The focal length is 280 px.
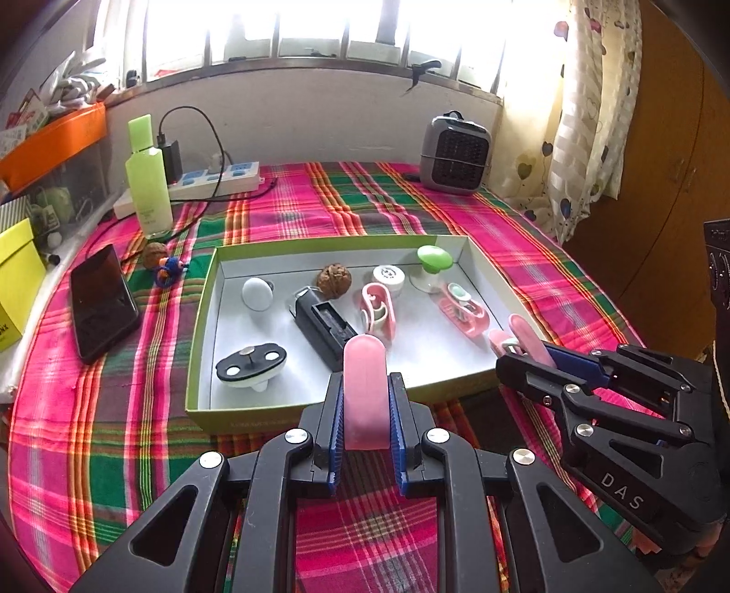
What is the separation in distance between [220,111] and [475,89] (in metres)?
0.597

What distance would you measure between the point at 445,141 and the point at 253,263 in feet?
1.144

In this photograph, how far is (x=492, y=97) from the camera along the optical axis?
20.82 inches

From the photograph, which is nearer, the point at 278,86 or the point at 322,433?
the point at 322,433

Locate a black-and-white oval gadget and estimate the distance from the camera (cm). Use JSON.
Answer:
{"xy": [250, 365], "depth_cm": 15.4}

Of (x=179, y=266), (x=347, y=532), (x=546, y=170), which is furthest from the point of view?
(x=546, y=170)

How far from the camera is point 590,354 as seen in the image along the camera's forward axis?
0.116 meters

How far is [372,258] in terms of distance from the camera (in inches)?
10.14

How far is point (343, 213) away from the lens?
0.328 metres

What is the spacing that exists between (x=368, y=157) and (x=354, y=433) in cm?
62.2

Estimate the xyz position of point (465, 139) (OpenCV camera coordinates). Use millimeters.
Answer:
(160, -274, 370)

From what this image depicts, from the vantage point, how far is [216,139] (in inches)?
17.08

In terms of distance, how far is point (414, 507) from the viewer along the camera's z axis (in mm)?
129

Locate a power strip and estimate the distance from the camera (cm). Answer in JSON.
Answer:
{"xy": [214, 180], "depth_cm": 33.7}

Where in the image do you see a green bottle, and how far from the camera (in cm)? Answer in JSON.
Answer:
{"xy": [148, 183], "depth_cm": 22.4}

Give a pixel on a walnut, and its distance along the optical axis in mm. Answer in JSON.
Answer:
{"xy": [334, 281], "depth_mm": 215}

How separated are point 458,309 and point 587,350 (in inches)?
6.43

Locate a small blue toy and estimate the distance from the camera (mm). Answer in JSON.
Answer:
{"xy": [167, 269], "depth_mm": 212}

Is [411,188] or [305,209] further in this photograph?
[411,188]

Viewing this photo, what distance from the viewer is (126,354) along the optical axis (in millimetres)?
163

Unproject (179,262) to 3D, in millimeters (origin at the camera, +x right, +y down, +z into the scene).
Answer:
(-175, -45, 220)

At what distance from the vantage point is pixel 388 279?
0.741 ft

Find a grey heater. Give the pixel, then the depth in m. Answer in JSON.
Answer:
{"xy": [454, 155], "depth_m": 0.390}
